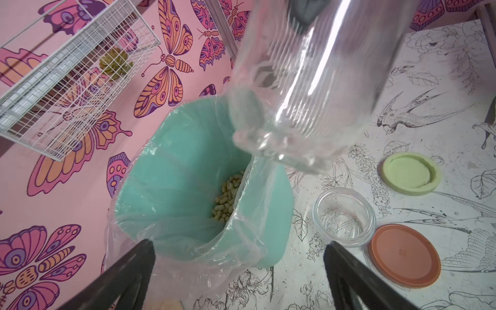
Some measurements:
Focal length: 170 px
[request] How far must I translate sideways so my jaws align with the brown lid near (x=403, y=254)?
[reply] Right by 25.5 centimeters.
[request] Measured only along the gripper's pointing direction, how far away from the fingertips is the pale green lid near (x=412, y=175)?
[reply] 20.8 centimeters.
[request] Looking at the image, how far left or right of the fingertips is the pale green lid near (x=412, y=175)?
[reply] Right by 32.1 centimeters.
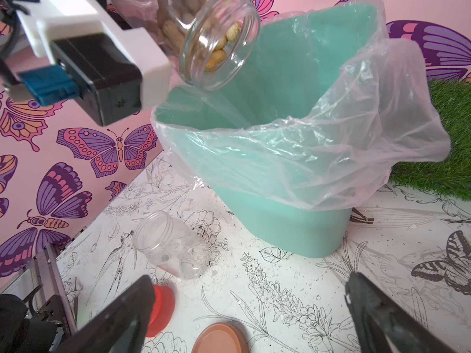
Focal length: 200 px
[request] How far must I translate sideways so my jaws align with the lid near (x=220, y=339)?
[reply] Left by 4.3 centimeters.
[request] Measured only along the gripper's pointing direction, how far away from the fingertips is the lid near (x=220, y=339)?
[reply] 9.1 centimeters.
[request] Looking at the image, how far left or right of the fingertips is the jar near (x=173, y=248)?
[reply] Left by 11.8 centimeters.
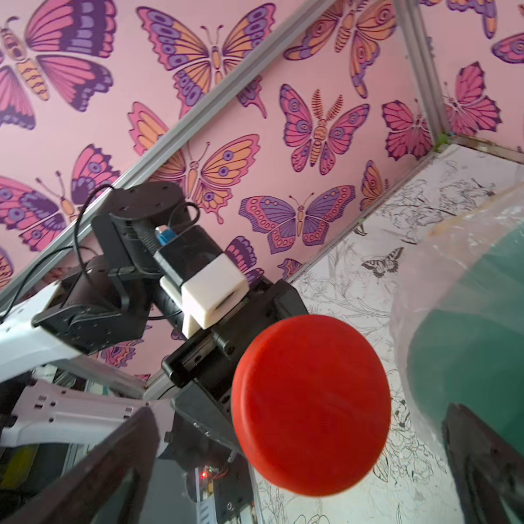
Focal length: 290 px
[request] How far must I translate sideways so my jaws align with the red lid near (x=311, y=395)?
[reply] Right by 0.4 centimeters.
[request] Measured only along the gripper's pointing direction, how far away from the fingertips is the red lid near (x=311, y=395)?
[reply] 1.4 centimeters.
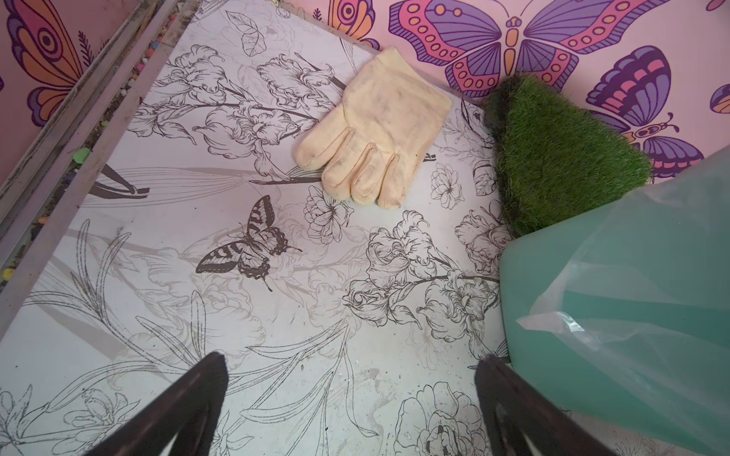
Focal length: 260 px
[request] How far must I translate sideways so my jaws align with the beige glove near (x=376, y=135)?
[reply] Right by 3.0 centimeters.
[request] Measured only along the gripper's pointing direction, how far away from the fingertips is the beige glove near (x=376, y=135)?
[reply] 27.7 centimeters.
